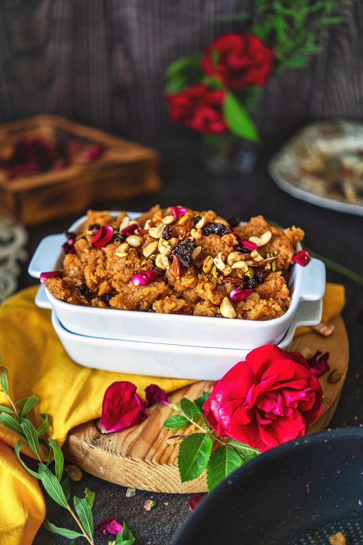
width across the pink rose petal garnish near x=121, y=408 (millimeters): 33
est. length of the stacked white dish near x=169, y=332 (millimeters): 188
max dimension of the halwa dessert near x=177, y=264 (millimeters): 185
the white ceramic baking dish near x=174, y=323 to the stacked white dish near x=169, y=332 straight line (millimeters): 11
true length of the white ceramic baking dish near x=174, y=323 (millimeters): 190
